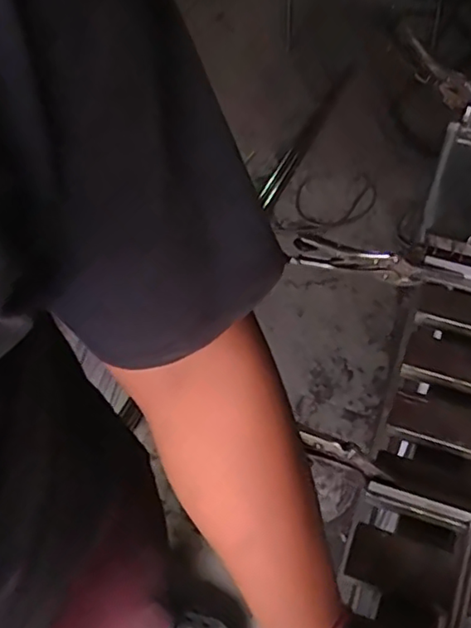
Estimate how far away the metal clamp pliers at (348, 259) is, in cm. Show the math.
Opposite edges: (292, 245), (419, 272)
Actual size parallel to the image plane ~ 15.5 cm
Size in the image = sqrt((419 - 292)**2 + (272 - 245)**2) = 130 px
Focal length ~ 600 px
Distance from the camera = focal length * actual size / size in the image = 600 * 15.5 / 130 = 71.5 cm
